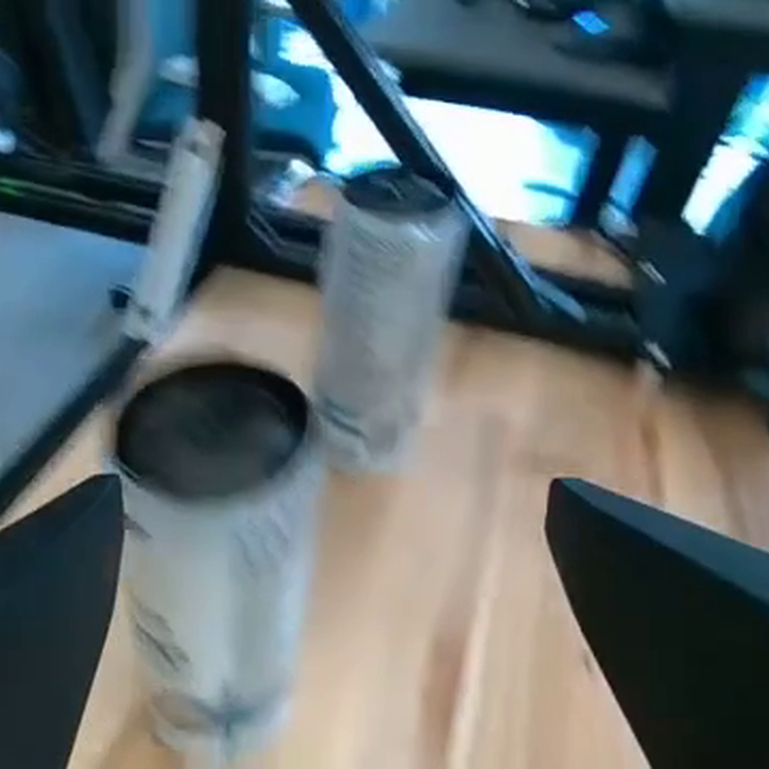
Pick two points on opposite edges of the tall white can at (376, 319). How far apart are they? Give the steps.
Actual size ≈ 5.7 cm
Endpoints: (323, 306), (441, 335)
Size in the image = √((441 - 323)² + (335 - 306)²) = 122 px
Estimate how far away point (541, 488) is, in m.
0.380
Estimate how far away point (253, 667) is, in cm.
21.9
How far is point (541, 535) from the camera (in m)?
0.355
